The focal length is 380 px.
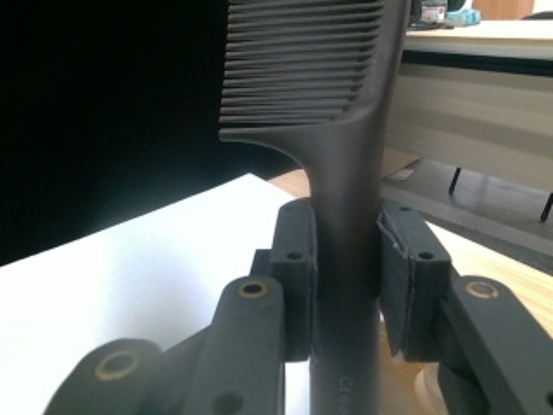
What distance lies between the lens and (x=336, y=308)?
9.3cm

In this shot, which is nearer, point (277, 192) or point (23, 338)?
point (23, 338)

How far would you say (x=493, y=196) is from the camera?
66.69 inches

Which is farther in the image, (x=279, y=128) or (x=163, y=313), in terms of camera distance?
(x=163, y=313)

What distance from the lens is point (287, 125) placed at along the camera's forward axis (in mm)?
90

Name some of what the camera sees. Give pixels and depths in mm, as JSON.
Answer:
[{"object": "comb", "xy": [336, 95], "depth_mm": 86}]

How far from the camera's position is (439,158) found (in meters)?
1.52

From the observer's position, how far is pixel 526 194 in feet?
5.46

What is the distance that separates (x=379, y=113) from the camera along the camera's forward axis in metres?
0.09

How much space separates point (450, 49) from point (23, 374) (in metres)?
1.11

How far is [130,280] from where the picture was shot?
0.40 metres

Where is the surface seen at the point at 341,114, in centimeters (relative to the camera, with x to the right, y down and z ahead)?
(1.5, -2.1, 8.6)

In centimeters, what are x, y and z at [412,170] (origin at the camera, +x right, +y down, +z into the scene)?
(76.6, -21.0, 205.4)

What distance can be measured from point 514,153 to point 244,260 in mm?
1245

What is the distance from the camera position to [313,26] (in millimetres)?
85

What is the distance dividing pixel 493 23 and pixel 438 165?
2.504ft

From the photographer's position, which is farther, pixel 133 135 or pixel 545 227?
pixel 545 227

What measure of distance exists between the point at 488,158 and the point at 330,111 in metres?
1.49
